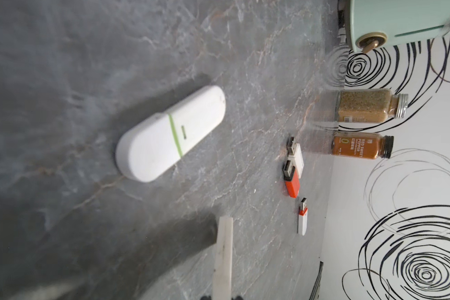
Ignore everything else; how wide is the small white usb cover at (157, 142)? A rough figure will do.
2 centimetres.

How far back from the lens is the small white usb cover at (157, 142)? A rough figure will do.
8 centimetres.

